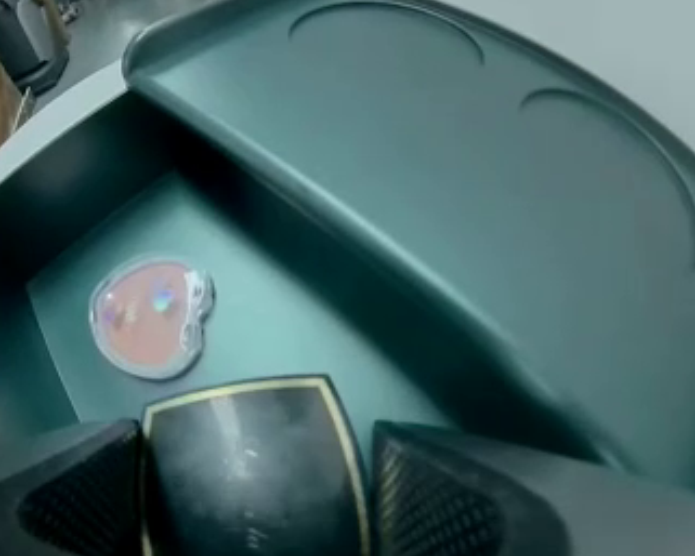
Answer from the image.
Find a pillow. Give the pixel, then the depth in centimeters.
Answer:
Can't see any pillow.
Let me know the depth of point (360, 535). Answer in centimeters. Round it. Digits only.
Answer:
8
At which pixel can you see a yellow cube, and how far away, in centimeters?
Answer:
Yellow cube not found.
